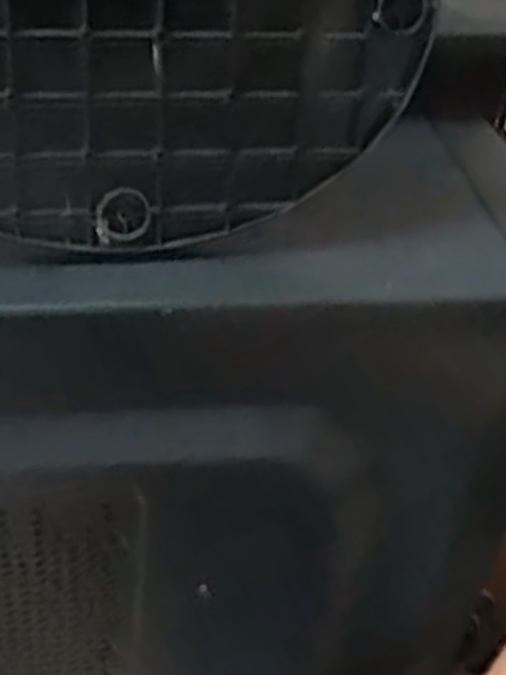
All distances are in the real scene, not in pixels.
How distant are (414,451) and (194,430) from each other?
94 mm

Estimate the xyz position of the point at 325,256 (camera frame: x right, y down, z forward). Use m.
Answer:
(0.027, -0.031, 0.359)

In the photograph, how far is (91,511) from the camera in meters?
0.382

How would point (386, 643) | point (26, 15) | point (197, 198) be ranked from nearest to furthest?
point (26, 15)
point (197, 198)
point (386, 643)

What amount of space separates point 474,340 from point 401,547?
108mm

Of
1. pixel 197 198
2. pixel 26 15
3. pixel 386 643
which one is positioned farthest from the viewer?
pixel 386 643

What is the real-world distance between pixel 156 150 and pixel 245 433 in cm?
11.3

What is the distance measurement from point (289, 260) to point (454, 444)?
109 millimetres

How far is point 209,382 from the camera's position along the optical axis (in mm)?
351

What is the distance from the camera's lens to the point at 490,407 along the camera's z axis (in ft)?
1.289

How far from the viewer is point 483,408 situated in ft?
1.287

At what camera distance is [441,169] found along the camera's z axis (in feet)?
1.352

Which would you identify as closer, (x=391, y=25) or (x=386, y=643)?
(x=391, y=25)

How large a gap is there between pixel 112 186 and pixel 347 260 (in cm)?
9.2

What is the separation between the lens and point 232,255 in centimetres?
35.3

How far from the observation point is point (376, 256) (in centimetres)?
36.1

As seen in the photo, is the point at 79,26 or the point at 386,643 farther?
the point at 386,643

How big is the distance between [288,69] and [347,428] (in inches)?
5.49

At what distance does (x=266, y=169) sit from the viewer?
34.3cm

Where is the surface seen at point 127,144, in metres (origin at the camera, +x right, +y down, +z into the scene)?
(-0.043, -0.067, 0.327)

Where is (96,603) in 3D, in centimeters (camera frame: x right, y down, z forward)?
(-6.9, 11.7, 42.7)

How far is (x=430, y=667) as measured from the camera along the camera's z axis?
1.665ft
